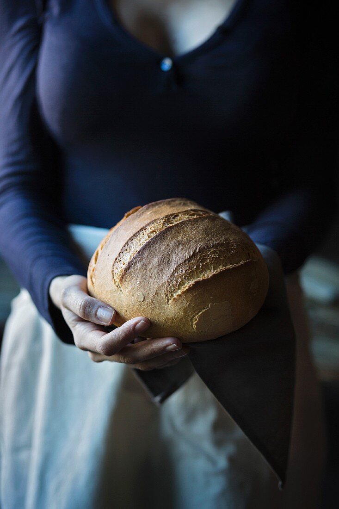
Q1. The round bread loaf @ (179, 271) — depth? Reply in plain English.
A1. The depth is 624 millimeters.

Q2. Say how far the round bread loaf @ (179, 271) is from the dark grey cloth @ (247, 372). Reply in plain English.
A2. It comes to 155 millimeters.

Q3. Let me know the depth of the dark grey cloth. Reply in plain English.
A3. 690 millimeters, roughly.

Q4. Which one is deeper in the image, the surface at (32, 269) or the surface at (312, 44)? Reply in plain English.
A4. The surface at (312, 44).

